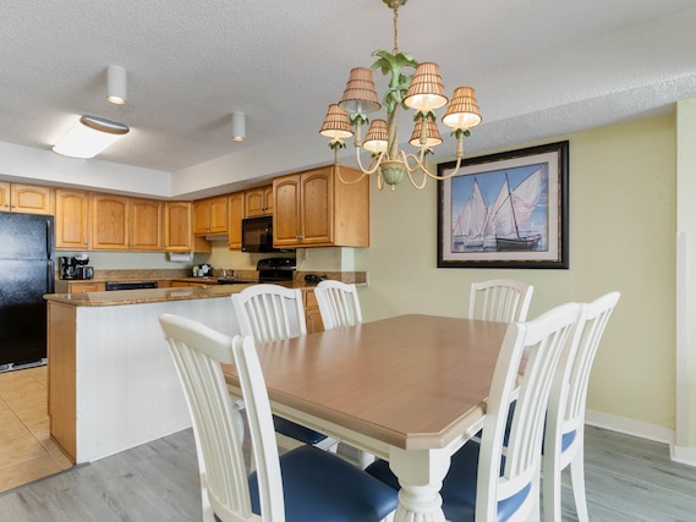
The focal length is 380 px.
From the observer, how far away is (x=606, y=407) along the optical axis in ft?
8.35

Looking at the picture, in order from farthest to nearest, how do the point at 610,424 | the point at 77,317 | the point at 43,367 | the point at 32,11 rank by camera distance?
the point at 43,367, the point at 610,424, the point at 77,317, the point at 32,11

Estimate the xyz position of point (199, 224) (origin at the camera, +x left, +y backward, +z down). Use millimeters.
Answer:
(2055, -5365, -510)

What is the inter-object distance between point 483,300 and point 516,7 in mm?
1739

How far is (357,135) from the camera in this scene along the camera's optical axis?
1622 mm

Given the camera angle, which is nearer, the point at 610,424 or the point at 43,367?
the point at 610,424

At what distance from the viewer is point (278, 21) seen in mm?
1897

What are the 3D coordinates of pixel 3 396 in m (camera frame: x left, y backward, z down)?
(2.85, -3.21, 1.12)

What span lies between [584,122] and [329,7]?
1.73 m

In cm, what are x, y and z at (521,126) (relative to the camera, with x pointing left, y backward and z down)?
(-113, -249, -88)

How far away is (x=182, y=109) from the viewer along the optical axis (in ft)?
9.75

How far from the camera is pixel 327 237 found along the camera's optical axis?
3586mm

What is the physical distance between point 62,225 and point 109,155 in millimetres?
1047

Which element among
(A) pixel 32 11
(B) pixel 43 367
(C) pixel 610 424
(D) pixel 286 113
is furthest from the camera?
(B) pixel 43 367

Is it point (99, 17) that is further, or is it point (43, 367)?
point (43, 367)

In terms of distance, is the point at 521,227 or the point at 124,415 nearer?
the point at 124,415

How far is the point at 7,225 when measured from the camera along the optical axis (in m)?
3.93

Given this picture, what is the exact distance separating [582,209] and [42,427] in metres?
3.96

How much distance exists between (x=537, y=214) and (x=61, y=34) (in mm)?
3047

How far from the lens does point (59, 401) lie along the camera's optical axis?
7.69ft

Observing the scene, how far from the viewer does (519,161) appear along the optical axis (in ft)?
9.33

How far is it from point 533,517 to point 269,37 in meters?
2.42

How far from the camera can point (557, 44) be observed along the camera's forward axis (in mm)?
2131
